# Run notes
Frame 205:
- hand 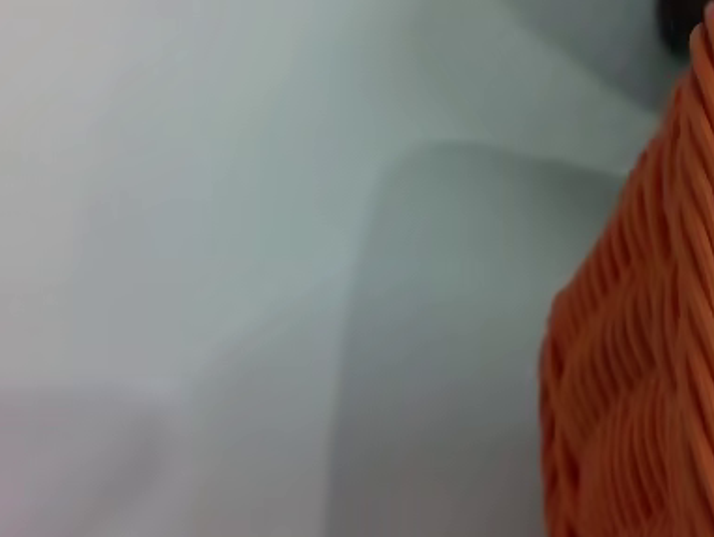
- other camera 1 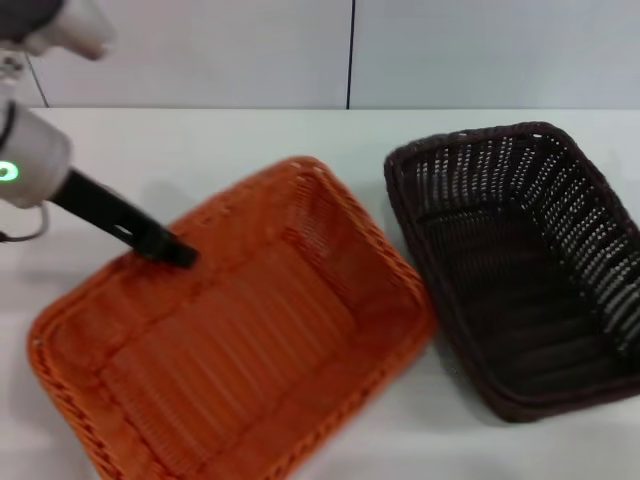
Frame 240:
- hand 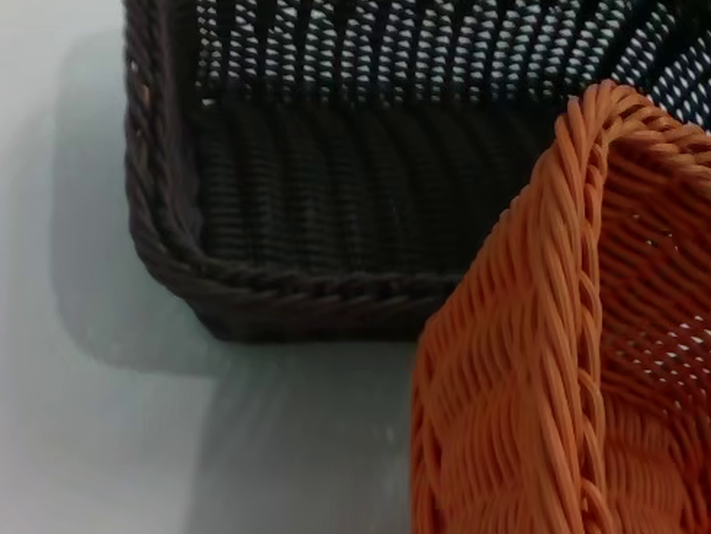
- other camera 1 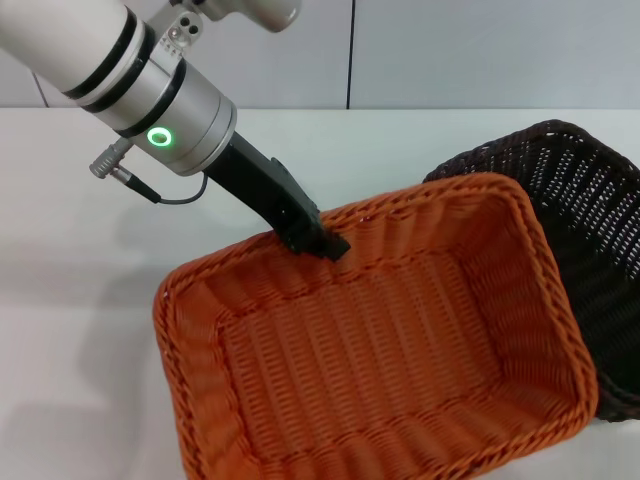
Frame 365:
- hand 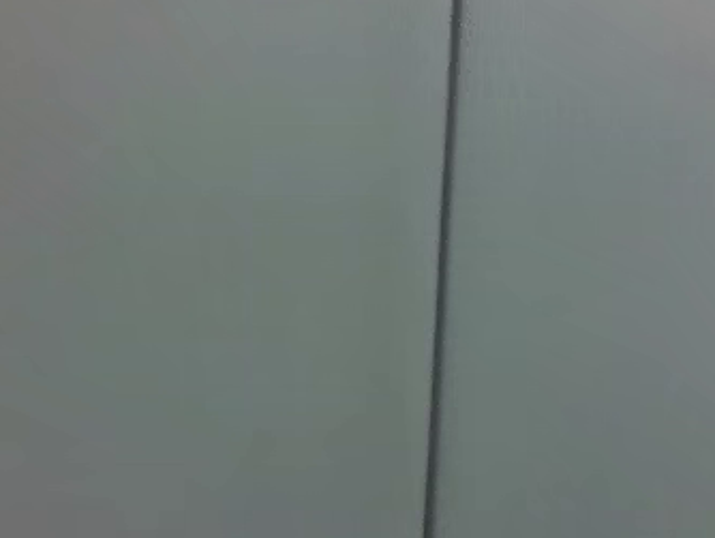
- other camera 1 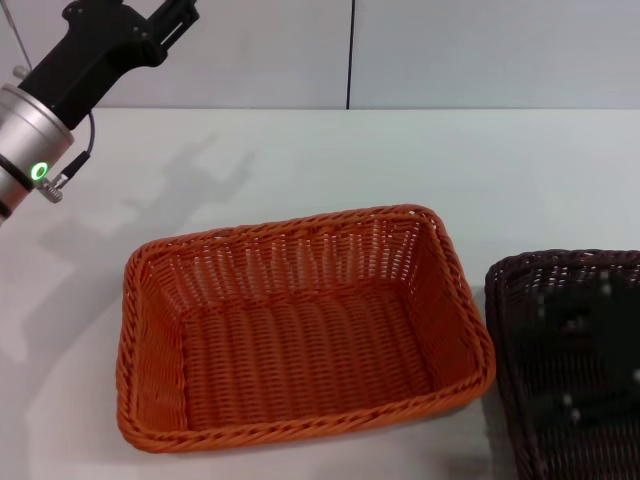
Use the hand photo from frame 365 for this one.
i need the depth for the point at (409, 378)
Somewhere near 43.9 cm.
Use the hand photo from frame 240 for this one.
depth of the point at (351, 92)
I'd say 55.2 cm.
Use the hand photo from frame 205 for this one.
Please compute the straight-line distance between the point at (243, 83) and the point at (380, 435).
Just about 12.5 cm.
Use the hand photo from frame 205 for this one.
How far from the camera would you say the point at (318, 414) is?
Estimated at 32.4 cm.
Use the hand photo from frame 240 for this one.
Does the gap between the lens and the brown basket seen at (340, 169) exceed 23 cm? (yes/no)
Yes.
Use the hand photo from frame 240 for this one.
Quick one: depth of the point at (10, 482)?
About 38.4 cm.
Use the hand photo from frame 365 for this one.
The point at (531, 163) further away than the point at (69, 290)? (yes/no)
Yes.
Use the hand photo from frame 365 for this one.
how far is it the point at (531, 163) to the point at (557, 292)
Roughly 4.8 cm in a straight line.
